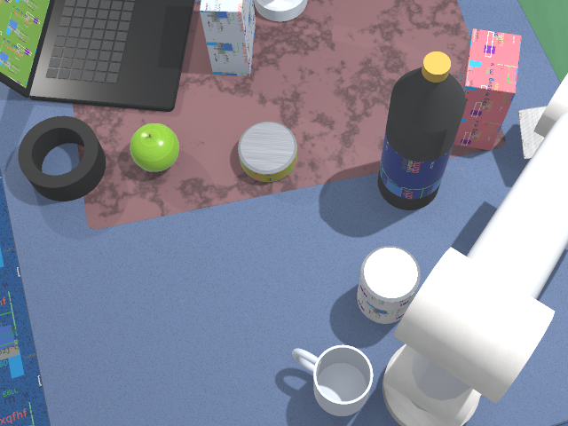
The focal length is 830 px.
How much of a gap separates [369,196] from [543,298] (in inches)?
10.86

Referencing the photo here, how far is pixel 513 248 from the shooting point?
723 millimetres

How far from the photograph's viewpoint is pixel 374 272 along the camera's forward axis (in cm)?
102.8

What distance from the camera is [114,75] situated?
4.156ft

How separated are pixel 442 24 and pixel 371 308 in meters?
0.495

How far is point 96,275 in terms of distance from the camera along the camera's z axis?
45.56 inches

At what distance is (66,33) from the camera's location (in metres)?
1.300

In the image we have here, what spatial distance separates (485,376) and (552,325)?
0.479 metres

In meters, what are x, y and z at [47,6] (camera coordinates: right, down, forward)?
(-0.374, -0.326, 1.311)

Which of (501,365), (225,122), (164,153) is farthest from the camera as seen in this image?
(225,122)

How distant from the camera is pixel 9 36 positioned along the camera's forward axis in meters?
1.239

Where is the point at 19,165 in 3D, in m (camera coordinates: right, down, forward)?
(-0.374, -0.067, 1.174)

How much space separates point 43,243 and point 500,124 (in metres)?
0.660

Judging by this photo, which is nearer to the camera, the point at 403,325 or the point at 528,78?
the point at 403,325

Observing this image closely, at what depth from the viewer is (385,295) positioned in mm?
1017

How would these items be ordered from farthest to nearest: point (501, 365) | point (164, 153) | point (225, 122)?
point (225, 122) → point (164, 153) → point (501, 365)

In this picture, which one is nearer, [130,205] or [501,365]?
[501,365]

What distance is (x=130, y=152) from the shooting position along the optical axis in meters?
1.184

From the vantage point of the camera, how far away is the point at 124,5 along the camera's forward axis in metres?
1.317

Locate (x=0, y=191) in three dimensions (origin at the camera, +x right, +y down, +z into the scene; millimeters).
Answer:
(-670, -51, 1960)

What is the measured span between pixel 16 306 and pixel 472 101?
1186 millimetres

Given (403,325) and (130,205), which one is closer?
(403,325)

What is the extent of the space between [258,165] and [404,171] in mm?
218
